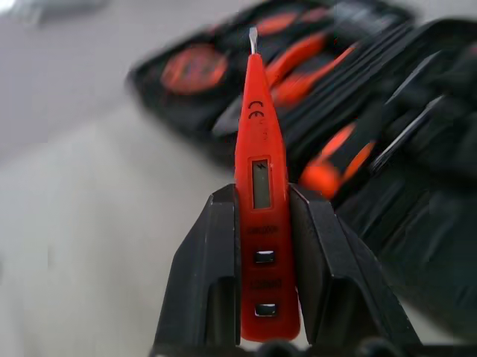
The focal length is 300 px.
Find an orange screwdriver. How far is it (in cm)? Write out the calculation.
Position in the image: (260, 186)
Opposite edges: (236, 185), (288, 183)
Apparent size = √((288 - 236)² + (185 - 183)²) = 52 px
True size ≈ 1.6 cm
Depth = focal length · true size / apparent size = 300 · 1.6 / 52 = 9.2 cm
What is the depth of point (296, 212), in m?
0.082
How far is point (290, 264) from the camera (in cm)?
8.2
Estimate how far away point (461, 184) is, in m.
0.151
